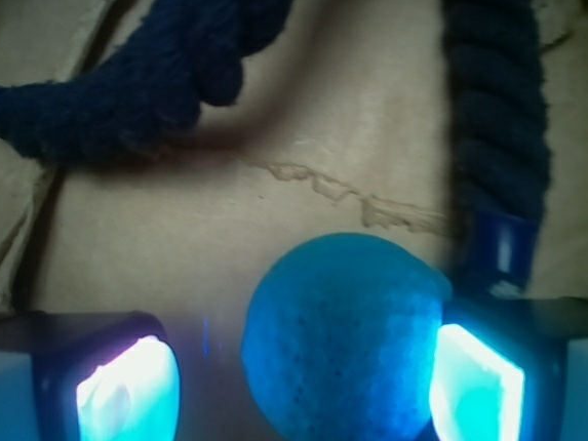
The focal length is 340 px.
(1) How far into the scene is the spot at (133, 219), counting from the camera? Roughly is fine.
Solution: 3in from the camera.
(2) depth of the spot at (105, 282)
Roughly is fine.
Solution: 3in from the camera.
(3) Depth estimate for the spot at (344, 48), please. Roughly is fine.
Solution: It's about 3in away.
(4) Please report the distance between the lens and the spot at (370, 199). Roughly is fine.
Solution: I'd say 3in.
